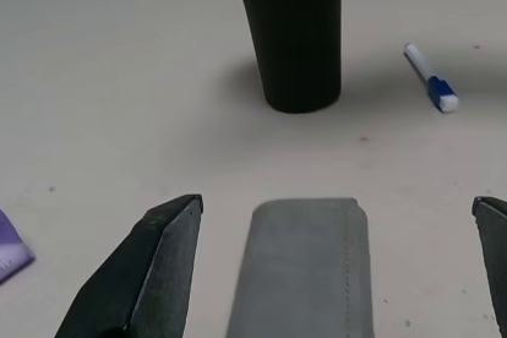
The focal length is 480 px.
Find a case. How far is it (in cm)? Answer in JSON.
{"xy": [303, 305], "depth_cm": 19.6}
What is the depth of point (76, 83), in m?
0.465
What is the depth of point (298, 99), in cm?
36.7
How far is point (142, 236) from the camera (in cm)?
9.7
